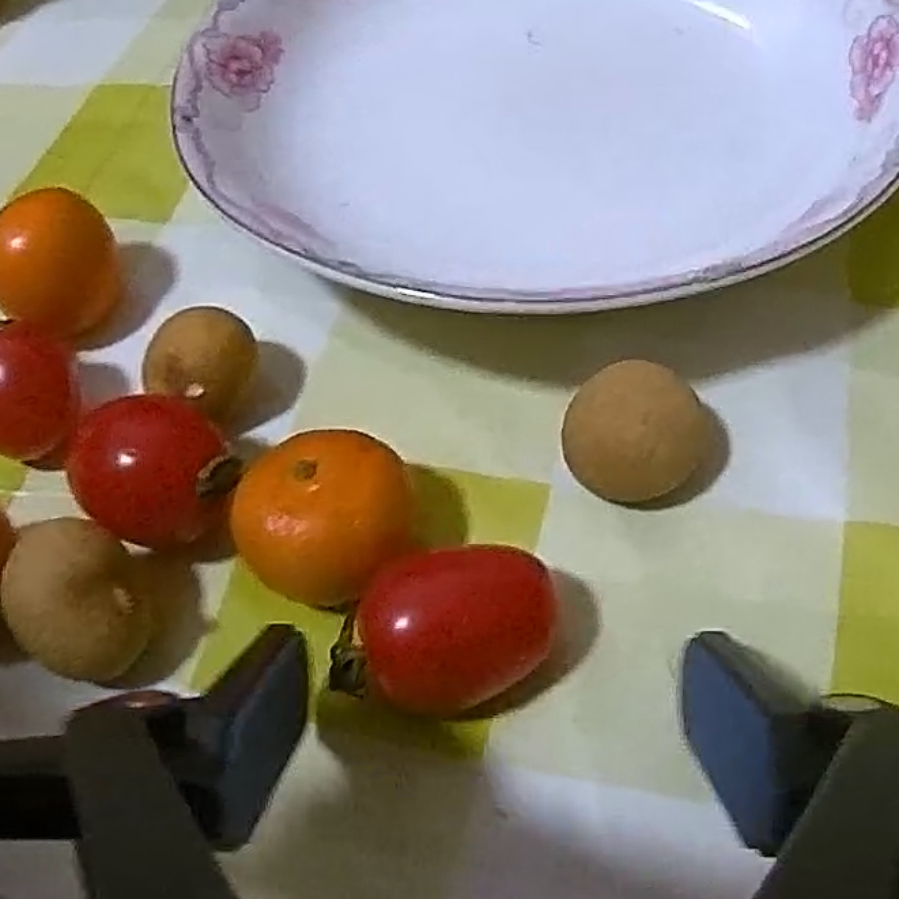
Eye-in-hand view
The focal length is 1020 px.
**The small red tomato located at (449, 627): how wide in cm? Roughly is fine.**
around 3 centimeters

**Estimate the real-world distance between the red cherry tomato located at (18, 376) and the small red tomato located at (449, 627). Give it in cm. Roughly is fine.**
around 11 centimeters

**What's nearer the camera in this picture, the small red tomato located at (449, 627) or the red cherry tomato located at (18, 376)?**
the small red tomato

